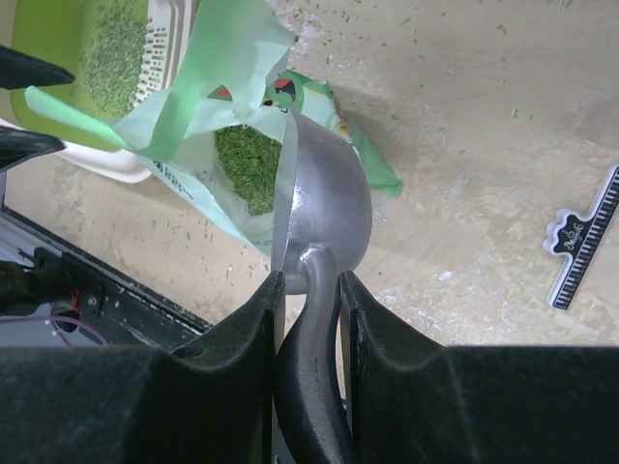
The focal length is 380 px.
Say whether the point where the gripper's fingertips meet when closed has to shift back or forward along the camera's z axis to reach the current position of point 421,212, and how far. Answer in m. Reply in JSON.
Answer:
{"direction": "forward", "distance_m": 0.287}

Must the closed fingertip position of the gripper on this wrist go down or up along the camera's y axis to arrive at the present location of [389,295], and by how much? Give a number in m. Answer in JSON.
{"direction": "down", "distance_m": 0.055}

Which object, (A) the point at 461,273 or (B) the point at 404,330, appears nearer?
(B) the point at 404,330

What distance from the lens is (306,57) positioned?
1.556 ft

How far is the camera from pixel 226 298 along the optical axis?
0.57 m

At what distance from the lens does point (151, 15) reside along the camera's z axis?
0.46m

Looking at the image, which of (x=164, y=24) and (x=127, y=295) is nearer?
(x=164, y=24)

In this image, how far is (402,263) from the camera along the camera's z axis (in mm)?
452

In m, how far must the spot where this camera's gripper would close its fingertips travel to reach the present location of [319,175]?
0.04

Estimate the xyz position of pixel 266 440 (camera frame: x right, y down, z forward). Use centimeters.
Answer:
(-1.2, 4.9, 9.0)

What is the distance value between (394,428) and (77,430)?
4.6cm

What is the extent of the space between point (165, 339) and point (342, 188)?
22.19 inches

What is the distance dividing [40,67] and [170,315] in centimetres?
43.0

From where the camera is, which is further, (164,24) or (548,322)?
(164,24)

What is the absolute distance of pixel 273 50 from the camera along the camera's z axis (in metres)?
0.30

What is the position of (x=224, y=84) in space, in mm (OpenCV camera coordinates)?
(-64, -107, 266)

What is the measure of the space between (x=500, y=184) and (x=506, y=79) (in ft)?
0.35

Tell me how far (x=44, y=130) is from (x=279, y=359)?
658mm

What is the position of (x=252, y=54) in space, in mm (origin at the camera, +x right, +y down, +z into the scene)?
(-48, -140, 289)

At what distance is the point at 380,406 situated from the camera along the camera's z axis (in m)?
0.06

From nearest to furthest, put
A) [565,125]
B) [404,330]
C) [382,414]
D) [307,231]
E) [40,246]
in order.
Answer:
[382,414] → [404,330] → [307,231] → [565,125] → [40,246]

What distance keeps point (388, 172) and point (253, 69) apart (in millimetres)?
207

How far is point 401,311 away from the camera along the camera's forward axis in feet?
1.50

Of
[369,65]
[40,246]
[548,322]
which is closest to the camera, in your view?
[548,322]

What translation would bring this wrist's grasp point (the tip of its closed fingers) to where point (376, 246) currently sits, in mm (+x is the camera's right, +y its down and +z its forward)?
(75, -5, 313)

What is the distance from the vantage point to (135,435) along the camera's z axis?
1.31 inches

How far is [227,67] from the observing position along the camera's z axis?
0.889 ft
